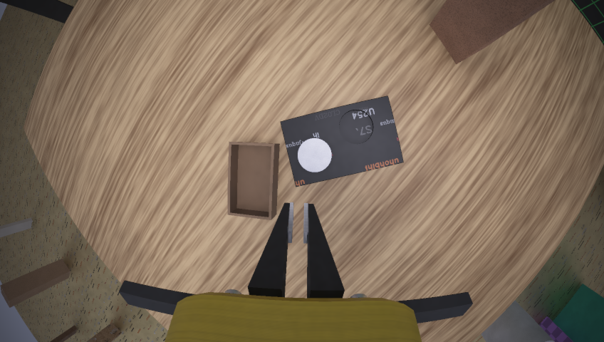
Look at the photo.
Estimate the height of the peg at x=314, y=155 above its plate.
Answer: Around 0.8 cm.
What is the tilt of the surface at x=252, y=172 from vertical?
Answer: Around 90 degrees.
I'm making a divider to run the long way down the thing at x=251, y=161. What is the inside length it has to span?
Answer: Around 6.5 cm.
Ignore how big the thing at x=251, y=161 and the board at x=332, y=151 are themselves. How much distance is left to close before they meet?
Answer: Around 0.7 cm.
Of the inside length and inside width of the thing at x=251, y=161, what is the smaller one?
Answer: Around 3.9 cm.
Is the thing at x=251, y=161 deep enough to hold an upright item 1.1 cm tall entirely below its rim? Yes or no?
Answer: Yes.
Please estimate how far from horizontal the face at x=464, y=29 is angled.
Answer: Around 90 degrees.
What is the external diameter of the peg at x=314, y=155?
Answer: Around 3.0 cm.
